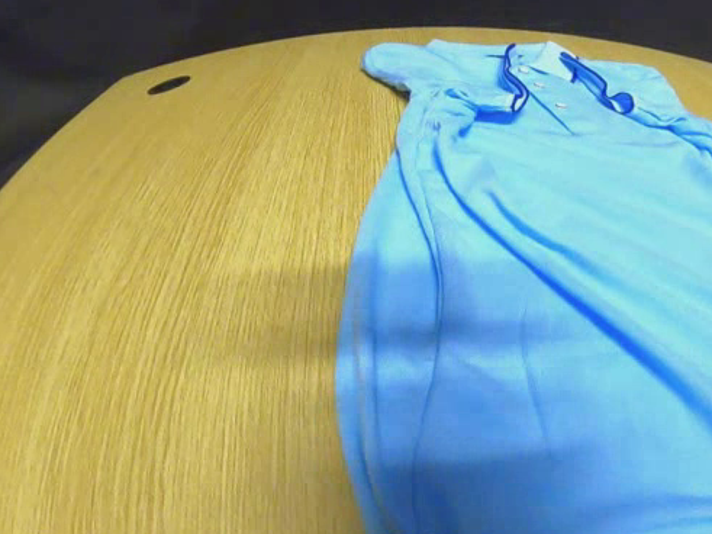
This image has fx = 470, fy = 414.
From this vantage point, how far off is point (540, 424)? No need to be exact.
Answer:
149 millimeters.
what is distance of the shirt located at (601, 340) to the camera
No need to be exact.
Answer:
172 millimeters.
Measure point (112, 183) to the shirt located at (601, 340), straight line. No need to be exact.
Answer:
360 millimeters.
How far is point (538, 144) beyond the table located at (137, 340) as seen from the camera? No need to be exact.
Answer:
77 millimeters.
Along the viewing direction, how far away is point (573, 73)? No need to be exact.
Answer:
405 millimeters.
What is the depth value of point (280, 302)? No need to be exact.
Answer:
215 millimeters.
